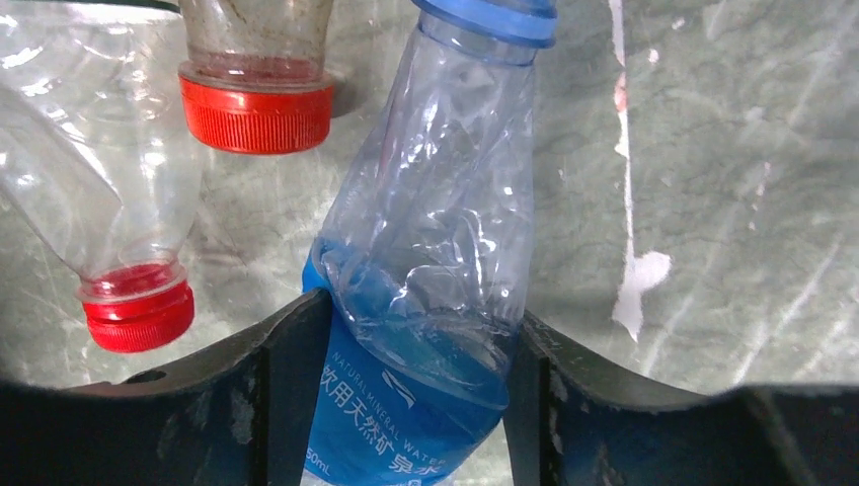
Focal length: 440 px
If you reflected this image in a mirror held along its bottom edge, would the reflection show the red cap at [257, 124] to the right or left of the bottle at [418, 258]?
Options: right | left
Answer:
left
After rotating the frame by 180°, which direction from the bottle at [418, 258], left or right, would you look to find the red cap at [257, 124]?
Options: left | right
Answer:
right
